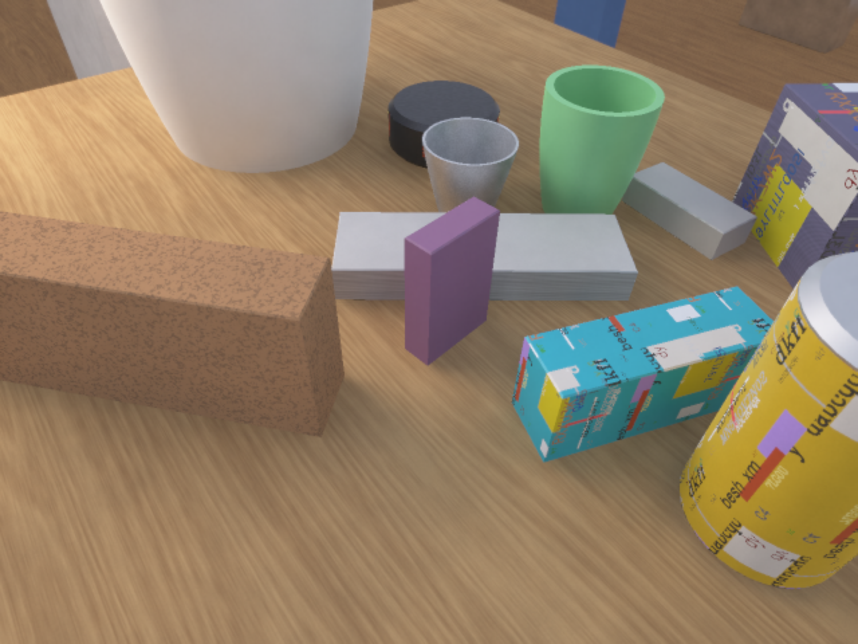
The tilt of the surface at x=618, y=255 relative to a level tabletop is 0 degrees.
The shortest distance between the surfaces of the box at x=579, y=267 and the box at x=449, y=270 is 5 mm.
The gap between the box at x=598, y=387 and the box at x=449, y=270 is 46 mm.
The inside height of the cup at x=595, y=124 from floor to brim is 80 mm.
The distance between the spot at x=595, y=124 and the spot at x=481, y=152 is 92 mm.
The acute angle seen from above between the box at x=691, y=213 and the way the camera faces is 34 degrees.
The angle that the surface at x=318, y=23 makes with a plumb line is 6 degrees.
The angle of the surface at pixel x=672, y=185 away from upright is 90 degrees.
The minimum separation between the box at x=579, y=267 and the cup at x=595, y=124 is 10 mm.
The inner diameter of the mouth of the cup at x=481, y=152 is 58 mm.
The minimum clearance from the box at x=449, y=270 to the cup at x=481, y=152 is 69 mm.
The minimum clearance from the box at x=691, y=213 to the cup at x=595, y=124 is 6 mm.
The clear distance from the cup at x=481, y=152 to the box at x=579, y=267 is 13 mm.
